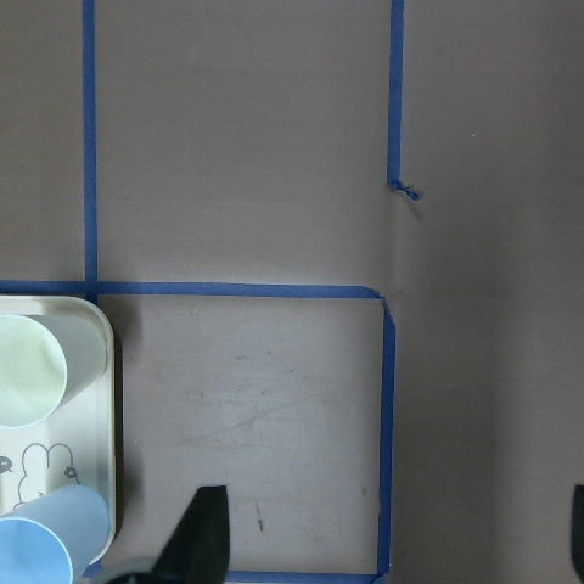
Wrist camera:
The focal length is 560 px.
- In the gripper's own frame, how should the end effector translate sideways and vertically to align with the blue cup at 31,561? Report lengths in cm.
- To center the blue cup at 31,561 on the tool axis, the gripper moves 27.0 cm left and 17.9 cm down.
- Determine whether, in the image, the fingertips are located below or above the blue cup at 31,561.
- In the image, the fingertips are above the blue cup at 31,561.
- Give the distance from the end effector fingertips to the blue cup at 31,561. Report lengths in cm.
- That's about 41.1 cm.
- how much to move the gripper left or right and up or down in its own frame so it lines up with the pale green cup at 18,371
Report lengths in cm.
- It's 29.0 cm left and 3.7 cm down in the gripper's frame.
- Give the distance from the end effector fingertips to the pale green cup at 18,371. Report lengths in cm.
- That's about 41.0 cm.
